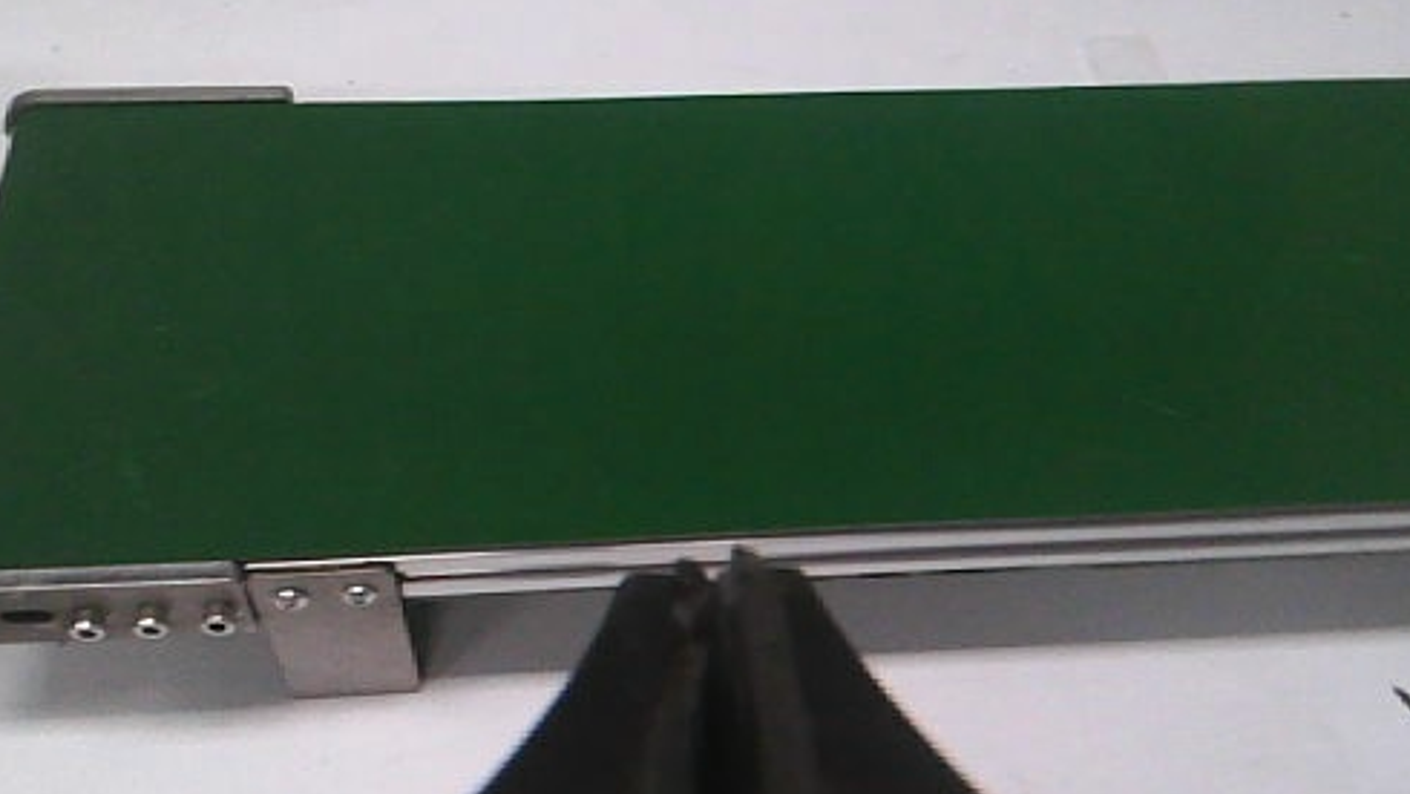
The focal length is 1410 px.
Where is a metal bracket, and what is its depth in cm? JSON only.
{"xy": [335, 619], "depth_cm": 33.9}
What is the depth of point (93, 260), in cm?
37.1
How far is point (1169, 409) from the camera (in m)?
0.363
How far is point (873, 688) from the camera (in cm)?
9.5
